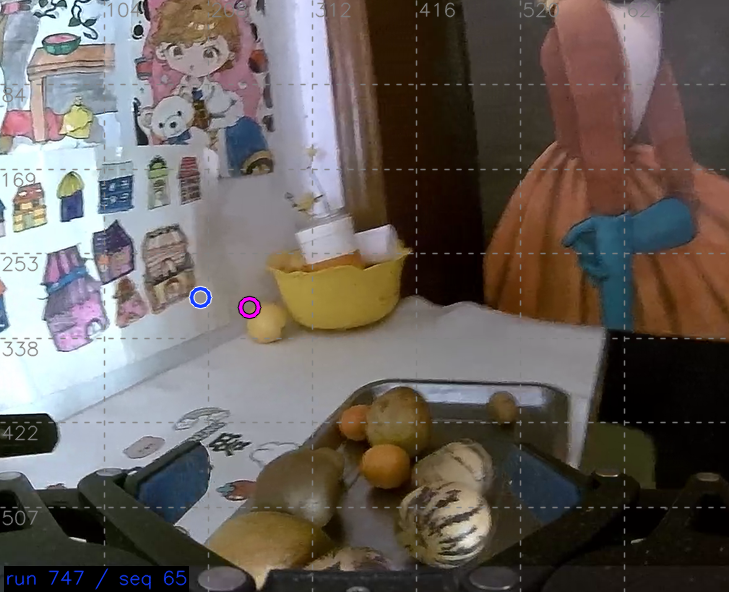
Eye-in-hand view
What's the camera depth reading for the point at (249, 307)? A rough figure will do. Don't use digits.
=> sixty-nine centimetres
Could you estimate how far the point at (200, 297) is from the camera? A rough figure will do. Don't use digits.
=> sixty centimetres
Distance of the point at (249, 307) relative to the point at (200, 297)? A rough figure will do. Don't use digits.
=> ten centimetres
